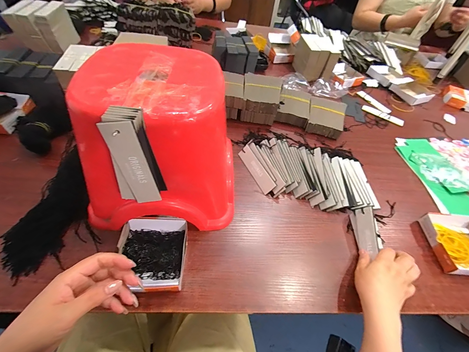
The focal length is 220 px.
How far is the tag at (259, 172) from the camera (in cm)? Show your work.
Endpoints: (241, 150), (271, 190)
Real size ~ 11.2 cm
Apparent size = sqrt((271 - 241)**2 + (190 - 150)**2) = 50 px
Distance = focal length * real size / apparent size = 220 * 11.2 / 50 = 49.3 cm
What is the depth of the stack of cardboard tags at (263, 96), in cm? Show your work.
Endpoints: (263, 75), (256, 123)
Real size ~ 13.7 cm
Apparent size = sqrt((263 - 256)**2 + (123 - 75)**2) = 49 px
Distance = focal length * real size / apparent size = 220 * 13.7 / 49 = 61.5 cm
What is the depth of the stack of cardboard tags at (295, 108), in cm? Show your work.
Endpoints: (299, 90), (292, 125)
Real size ~ 10.3 cm
Apparent size = sqrt((299 - 292)**2 + (125 - 90)**2) = 36 px
Distance = focal length * real size / apparent size = 220 * 10.3 / 36 = 62.9 cm
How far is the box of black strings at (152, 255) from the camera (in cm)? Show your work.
Endpoints: (152, 217), (152, 291)
Real size ~ 11.7 cm
Apparent size = 291 - 217 = 74 px
Distance = focal length * real size / apparent size = 220 * 11.7 / 74 = 34.8 cm
